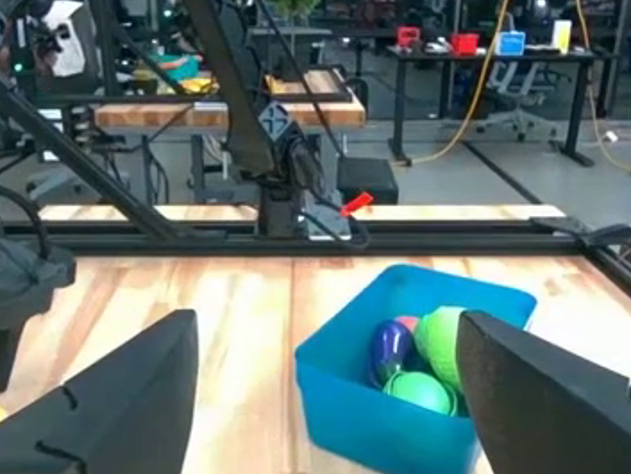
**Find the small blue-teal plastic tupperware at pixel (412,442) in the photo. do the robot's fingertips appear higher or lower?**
higher

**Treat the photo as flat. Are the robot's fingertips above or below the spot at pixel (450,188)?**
below

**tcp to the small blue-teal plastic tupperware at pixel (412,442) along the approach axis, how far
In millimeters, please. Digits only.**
184

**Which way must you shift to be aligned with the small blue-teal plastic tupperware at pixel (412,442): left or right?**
right

